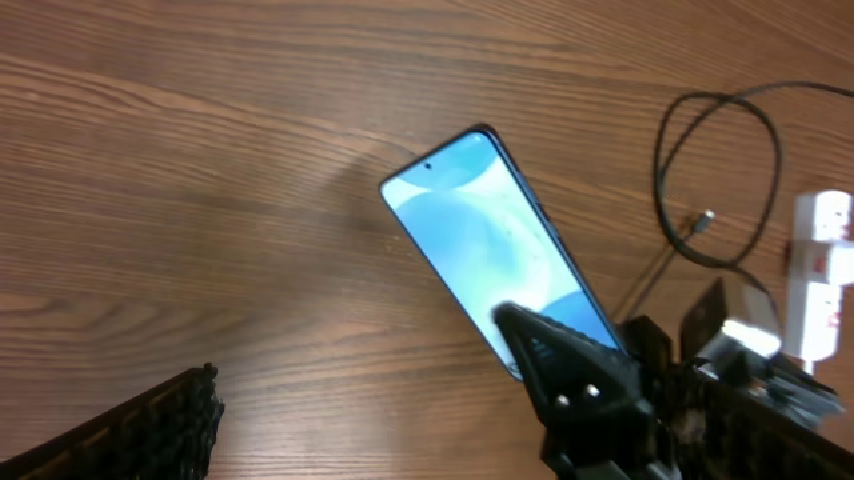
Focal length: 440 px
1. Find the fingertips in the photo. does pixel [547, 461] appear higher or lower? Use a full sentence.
In the photo, pixel [547, 461] appears lower than the fingertips.
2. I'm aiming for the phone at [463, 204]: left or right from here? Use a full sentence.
To center on the phone at [463, 204], the arm must translate right.
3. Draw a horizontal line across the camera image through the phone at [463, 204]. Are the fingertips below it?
Yes.
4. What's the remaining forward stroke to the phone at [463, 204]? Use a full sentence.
The along-axis distance from the fingertips to the phone at [463, 204] works out to 135 mm.
